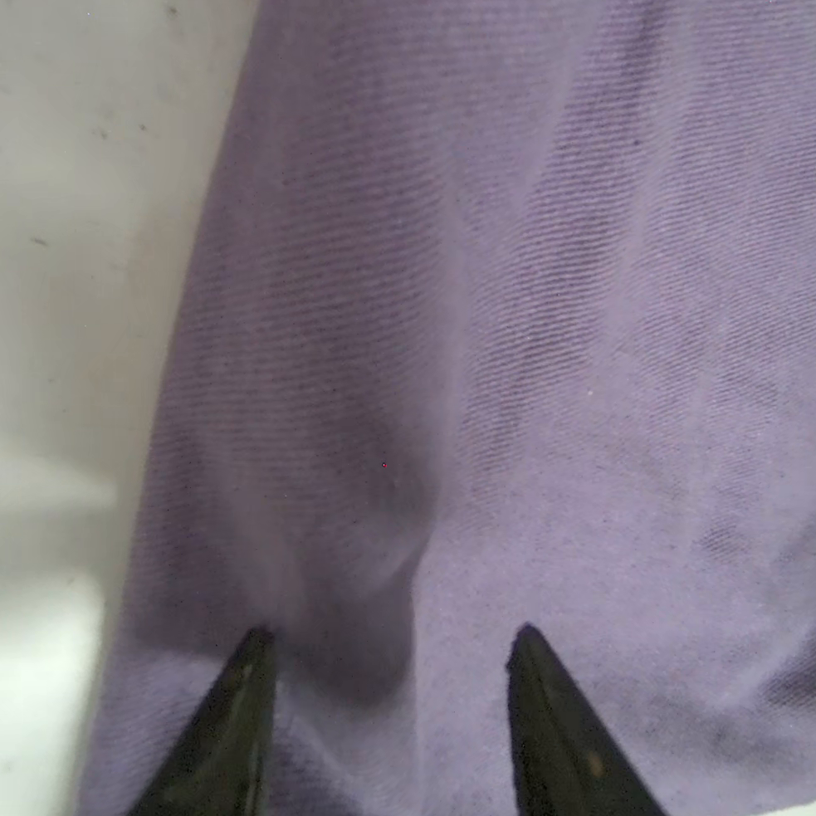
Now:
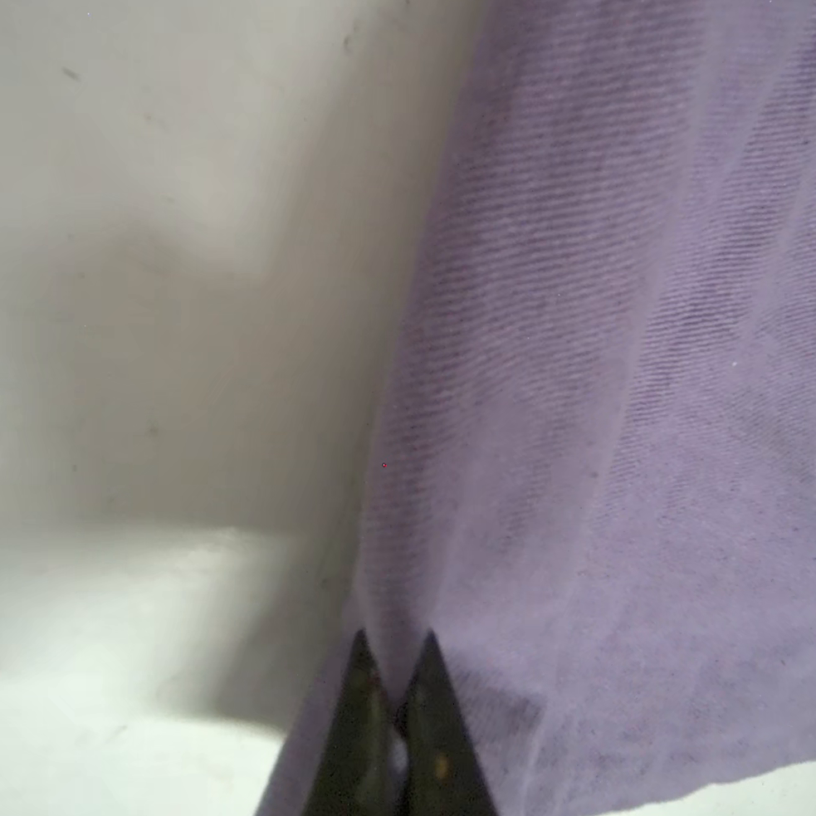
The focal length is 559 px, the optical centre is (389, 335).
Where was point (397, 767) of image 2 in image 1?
on the gripper
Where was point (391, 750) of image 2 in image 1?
on the gripper
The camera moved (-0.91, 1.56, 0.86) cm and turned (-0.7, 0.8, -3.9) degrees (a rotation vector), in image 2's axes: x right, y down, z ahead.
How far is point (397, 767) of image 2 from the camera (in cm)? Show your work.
Same point in image 1: it moves with the camera, so can't triangulate
Depth ≈ 7.0 cm
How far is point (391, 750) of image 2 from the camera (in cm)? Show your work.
Same point in image 1: it moves with the camera, so can't triangulate
Depth ≈ 7.2 cm
